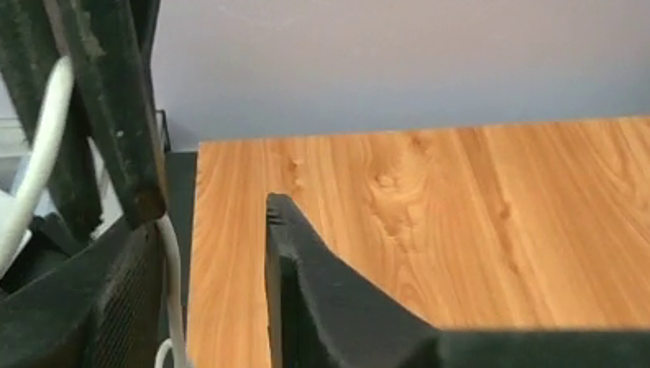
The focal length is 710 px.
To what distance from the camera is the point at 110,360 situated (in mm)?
76

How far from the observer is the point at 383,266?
1.847ft

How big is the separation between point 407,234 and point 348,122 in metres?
0.177

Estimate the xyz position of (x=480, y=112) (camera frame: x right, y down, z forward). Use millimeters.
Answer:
(154, -73, 729)

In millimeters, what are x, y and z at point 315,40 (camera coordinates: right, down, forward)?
(-9, -134, 653)

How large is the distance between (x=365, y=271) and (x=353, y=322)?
1.573 feet

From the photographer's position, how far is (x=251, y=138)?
670 mm

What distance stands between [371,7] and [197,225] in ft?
0.816

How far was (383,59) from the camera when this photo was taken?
2.218ft

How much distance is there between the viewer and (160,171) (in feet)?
0.305

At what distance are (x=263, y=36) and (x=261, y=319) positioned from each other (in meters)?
0.264

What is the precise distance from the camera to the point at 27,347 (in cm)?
6.8

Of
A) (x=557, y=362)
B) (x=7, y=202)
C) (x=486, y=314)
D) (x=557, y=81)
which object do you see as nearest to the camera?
(x=557, y=362)

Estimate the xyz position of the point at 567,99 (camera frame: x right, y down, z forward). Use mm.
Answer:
(239, -86, 729)

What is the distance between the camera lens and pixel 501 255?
0.572 meters

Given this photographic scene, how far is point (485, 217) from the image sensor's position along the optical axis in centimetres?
60.0

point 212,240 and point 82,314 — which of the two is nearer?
point 82,314

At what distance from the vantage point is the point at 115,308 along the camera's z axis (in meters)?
0.086

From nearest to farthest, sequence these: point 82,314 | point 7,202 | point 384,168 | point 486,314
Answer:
point 82,314, point 7,202, point 486,314, point 384,168

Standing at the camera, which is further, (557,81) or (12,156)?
(557,81)

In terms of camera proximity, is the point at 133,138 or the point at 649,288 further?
the point at 649,288

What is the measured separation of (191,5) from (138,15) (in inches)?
20.69

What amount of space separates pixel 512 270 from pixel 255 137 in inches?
11.50
